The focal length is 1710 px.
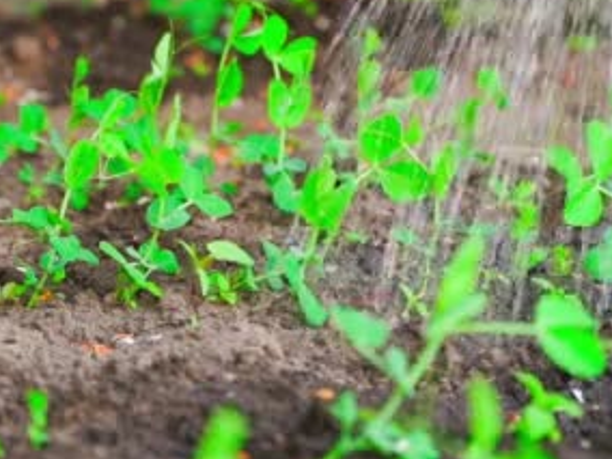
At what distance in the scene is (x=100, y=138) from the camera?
237cm

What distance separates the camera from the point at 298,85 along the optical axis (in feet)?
7.78

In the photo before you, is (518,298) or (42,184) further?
(42,184)

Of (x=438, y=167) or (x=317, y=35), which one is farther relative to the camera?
(x=317, y=35)

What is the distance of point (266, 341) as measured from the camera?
221 centimetres

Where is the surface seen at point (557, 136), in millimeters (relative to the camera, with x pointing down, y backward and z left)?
(-176, -3282, -477)

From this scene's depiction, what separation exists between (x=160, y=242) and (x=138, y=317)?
274 mm

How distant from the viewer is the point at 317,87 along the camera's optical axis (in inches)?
139

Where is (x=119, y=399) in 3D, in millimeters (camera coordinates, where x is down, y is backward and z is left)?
(197, -1978, 216)

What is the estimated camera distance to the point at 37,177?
9.90 feet

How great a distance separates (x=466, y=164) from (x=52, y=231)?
740mm

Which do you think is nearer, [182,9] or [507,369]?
[507,369]

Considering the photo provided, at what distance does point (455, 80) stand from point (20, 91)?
0.90 metres

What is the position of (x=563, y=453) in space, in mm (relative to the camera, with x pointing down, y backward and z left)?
(239, -1829, -274)

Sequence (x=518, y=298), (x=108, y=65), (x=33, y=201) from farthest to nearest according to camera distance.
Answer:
(x=108, y=65)
(x=33, y=201)
(x=518, y=298)

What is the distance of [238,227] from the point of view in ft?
8.78

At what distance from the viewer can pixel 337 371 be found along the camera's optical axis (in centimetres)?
215

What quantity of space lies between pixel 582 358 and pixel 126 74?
2104 millimetres

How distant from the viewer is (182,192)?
94.9 inches

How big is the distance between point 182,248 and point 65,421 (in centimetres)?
67

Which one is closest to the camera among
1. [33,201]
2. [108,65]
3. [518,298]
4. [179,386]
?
[179,386]

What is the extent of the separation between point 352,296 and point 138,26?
1.68 metres

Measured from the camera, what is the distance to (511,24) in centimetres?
327
